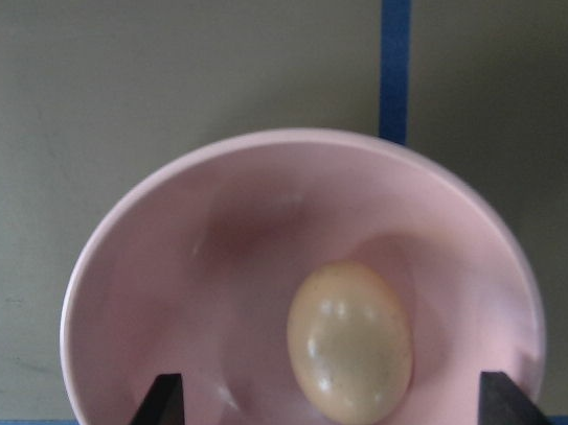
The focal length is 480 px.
Q1. Across and up/down, how far is the pink bowl @ (163,218) from where the TCP is pointing in meters? Roughly is fine. Use a full sentence.
A1. The planar move that aligns the end effector with the pink bowl @ (163,218) is 0.05 m to the left and 0.06 m up.

Q2. From what the wrist cam shows, up or down to be dead-on the light-brown egg @ (351,343)? Use a full sentence.
A2. For the fingers to point right at the light-brown egg @ (351,343), the wrist-cam view says move up.

Q3. Depth of the pink bowl @ (163,218) from the viewer in meters? Roughly is fine. Use a full sentence.
A3. The pink bowl @ (163,218) sits 0.14 m from the camera.

